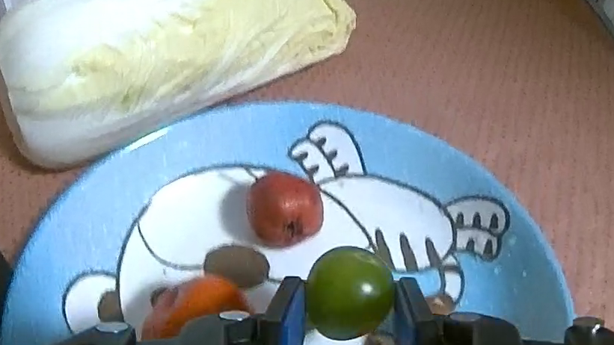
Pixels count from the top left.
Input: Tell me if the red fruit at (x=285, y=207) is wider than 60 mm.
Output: no
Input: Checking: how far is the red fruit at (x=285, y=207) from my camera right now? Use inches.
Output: Estimated at 8.3 in.
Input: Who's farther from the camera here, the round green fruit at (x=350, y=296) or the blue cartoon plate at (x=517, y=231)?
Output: Probably the blue cartoon plate.
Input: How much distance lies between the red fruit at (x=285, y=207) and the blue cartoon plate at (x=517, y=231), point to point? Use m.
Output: Looks like 0.089 m.
